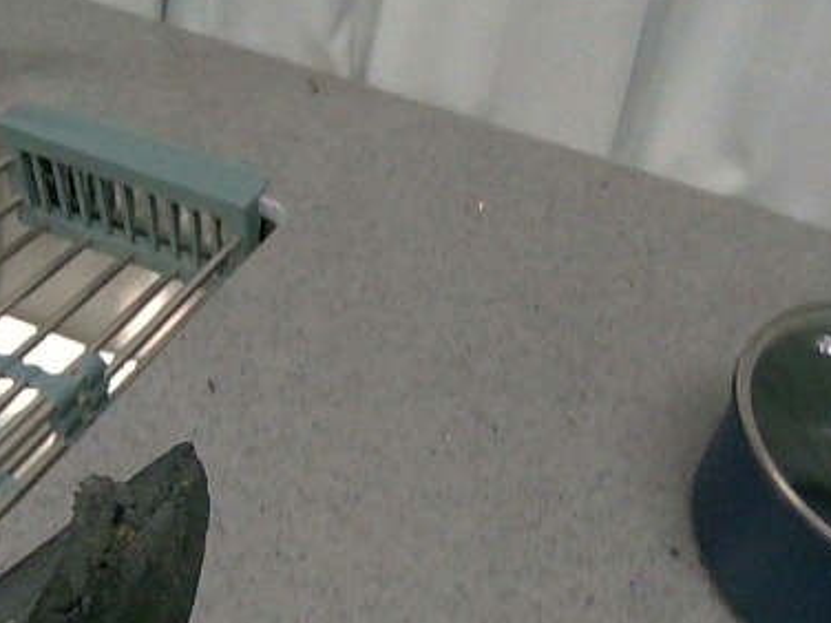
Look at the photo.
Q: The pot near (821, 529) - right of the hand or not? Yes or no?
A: Yes
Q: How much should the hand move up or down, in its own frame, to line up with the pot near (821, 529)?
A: 163 mm down
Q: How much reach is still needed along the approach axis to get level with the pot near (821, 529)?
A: 164 mm
